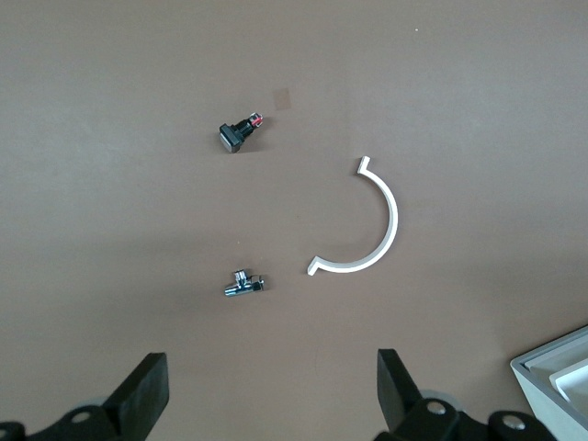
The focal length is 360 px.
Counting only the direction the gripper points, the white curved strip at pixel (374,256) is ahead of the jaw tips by 37.3 cm.
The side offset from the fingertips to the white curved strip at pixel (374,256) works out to 12.7 cm to the right.
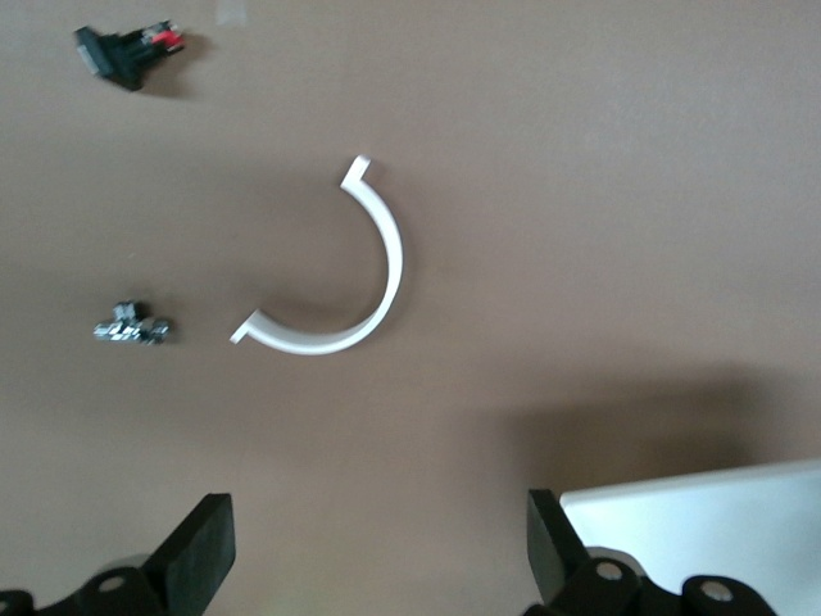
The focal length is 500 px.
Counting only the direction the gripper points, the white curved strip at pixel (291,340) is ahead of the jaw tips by 27.5 cm.
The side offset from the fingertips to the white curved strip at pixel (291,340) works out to 9.8 cm to the left.
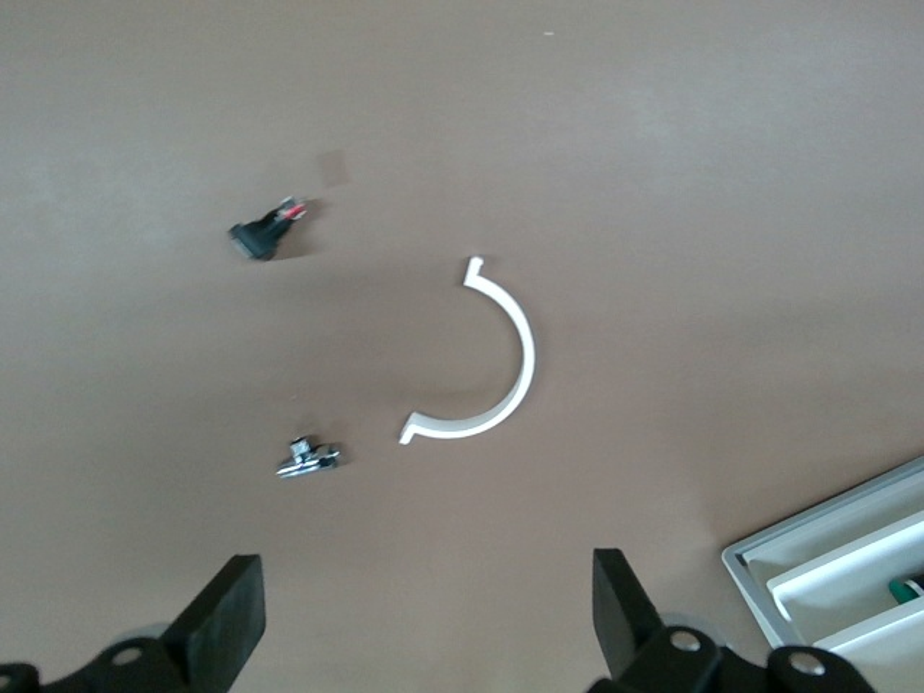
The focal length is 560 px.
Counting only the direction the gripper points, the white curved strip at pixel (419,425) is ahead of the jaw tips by 37.9 cm.
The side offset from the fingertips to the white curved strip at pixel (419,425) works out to 3.6 cm to the left.
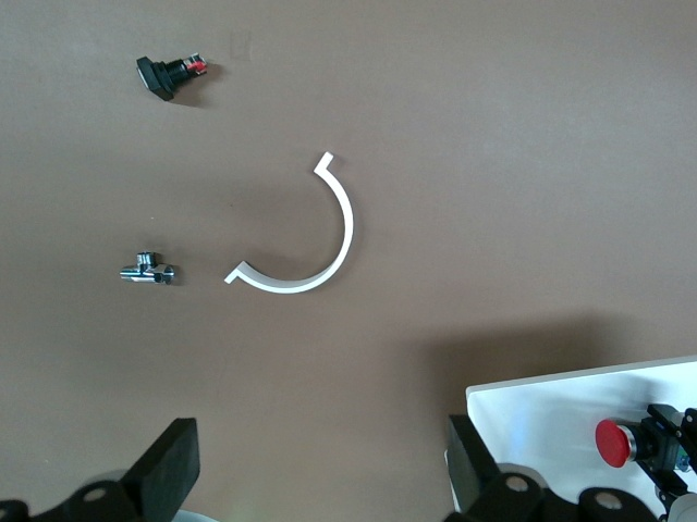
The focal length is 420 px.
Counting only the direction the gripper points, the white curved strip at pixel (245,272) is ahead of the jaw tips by 33.8 cm.
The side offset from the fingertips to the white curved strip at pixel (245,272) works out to 11.6 cm to the left.
